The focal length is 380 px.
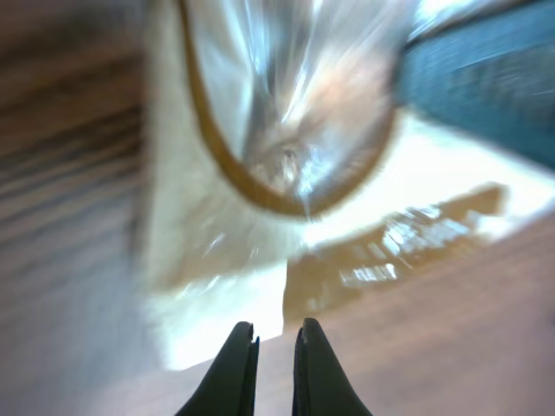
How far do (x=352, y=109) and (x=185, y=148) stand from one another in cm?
5.6

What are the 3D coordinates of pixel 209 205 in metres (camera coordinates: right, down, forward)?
(-0.022, -0.001, 0.120)

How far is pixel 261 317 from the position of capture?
147 mm

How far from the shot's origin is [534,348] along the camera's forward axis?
0.796 ft

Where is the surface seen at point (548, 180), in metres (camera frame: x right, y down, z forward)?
(0.126, -0.013, 0.181)

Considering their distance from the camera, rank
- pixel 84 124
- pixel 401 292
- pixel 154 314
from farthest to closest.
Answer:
pixel 401 292 > pixel 154 314 > pixel 84 124

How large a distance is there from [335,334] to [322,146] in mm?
88

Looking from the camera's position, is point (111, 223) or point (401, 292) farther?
point (401, 292)

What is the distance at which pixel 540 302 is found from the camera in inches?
8.79

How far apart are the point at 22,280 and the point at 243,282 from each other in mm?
70

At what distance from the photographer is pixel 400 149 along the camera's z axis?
0.14m

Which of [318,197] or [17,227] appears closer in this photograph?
[17,227]

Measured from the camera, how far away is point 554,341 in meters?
0.25

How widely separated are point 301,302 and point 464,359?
125mm

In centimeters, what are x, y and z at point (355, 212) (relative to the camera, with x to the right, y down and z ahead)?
(2.9, 0.2, 14.4)

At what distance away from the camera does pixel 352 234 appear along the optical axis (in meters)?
0.15

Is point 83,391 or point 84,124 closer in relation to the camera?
point 84,124

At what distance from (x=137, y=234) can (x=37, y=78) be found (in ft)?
0.17

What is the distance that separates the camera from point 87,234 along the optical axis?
109mm

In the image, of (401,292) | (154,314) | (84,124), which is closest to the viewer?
(84,124)

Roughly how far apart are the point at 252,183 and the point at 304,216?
25 millimetres

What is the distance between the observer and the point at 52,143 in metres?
0.10

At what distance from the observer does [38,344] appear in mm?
117
